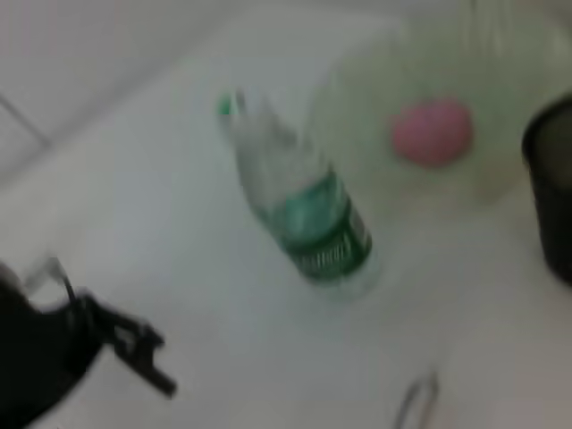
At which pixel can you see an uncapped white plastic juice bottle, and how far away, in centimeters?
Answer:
I don't see any uncapped white plastic juice bottle in this image.
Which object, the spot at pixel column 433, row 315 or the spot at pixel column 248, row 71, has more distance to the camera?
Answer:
The spot at pixel column 248, row 71.
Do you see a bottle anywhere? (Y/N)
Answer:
Y
